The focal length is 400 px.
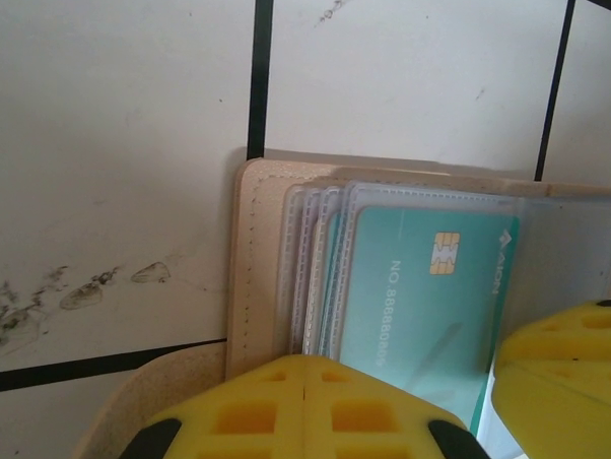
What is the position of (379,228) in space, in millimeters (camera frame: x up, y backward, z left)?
(0, -93, -17)

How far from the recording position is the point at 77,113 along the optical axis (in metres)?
0.068

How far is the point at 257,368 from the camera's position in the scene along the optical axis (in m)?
0.083

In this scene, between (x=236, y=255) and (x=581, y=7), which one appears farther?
(x=581, y=7)

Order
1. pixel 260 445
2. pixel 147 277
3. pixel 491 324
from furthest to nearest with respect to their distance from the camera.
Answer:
1. pixel 491 324
2. pixel 147 277
3. pixel 260 445

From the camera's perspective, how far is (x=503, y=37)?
0.112 meters

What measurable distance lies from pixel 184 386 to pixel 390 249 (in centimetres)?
5.6

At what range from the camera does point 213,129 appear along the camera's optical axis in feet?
0.260

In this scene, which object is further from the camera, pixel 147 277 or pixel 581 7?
pixel 581 7

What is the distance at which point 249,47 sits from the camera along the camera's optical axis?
0.260ft

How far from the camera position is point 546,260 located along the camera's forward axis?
0.410 feet

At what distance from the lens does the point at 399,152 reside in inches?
4.04

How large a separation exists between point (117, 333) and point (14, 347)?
17 mm

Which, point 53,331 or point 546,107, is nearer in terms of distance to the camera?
point 53,331

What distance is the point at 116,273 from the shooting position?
0.250 ft

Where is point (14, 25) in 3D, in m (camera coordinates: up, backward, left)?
(0.032, -0.061, 0.046)

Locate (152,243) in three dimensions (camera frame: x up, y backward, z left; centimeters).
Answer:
(-0.3, -7.8, 3.0)

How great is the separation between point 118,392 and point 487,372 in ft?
0.334

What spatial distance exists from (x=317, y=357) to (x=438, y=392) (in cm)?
4.6

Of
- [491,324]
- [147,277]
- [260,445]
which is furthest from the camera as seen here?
[491,324]

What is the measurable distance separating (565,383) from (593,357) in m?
0.022

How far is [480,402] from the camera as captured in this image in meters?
0.123

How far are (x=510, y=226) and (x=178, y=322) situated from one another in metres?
0.091
